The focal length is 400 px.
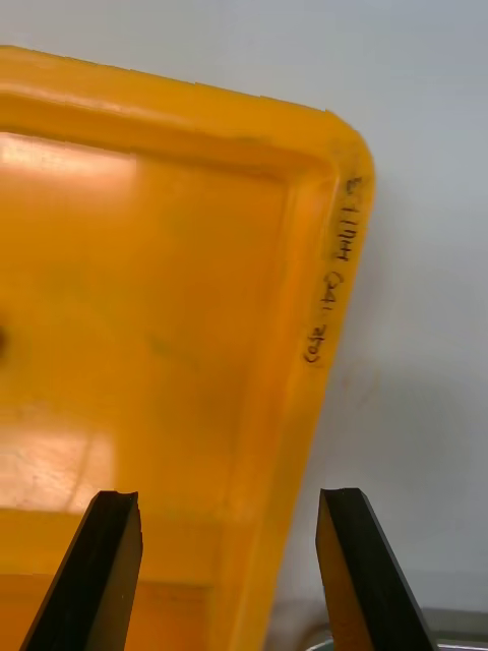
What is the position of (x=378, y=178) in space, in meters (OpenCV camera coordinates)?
(0.078, -0.074, 0.213)

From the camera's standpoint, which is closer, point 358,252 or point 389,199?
point 358,252

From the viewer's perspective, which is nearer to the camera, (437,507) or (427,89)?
(427,89)

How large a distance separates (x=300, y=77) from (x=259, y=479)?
197mm

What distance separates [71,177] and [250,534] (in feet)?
0.644

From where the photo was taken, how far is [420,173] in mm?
214

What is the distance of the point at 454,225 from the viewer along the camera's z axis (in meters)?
0.223

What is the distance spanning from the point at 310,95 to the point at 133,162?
9.5 cm

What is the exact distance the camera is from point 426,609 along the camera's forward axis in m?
0.298

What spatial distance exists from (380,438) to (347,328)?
0.080 metres

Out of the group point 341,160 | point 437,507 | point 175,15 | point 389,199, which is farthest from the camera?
point 437,507

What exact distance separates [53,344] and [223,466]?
0.125 metres

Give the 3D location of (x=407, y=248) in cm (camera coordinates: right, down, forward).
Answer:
(9.8, -3.8, 22.5)

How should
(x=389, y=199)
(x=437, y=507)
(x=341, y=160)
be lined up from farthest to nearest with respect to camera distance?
(x=437, y=507) > (x=389, y=199) > (x=341, y=160)

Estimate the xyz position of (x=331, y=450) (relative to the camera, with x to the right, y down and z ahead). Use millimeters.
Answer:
(63, 86, 255)

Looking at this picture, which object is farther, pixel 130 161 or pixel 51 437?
pixel 51 437

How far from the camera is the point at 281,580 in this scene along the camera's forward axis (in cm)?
28.0

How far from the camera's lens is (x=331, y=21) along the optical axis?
19.2 centimetres

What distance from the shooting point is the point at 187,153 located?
0.190 meters

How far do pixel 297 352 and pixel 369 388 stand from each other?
10.3cm

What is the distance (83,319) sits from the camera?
21.8 centimetres

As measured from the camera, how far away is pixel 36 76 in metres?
0.138

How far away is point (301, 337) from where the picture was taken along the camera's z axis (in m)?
0.164
